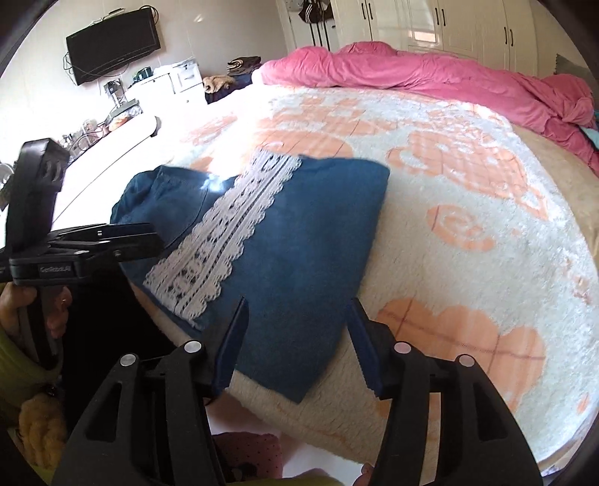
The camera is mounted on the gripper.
camera to the point at (357, 161) distance pls
Answer:
I'd say 0.230 metres.
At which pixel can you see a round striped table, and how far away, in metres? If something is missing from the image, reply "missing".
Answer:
missing
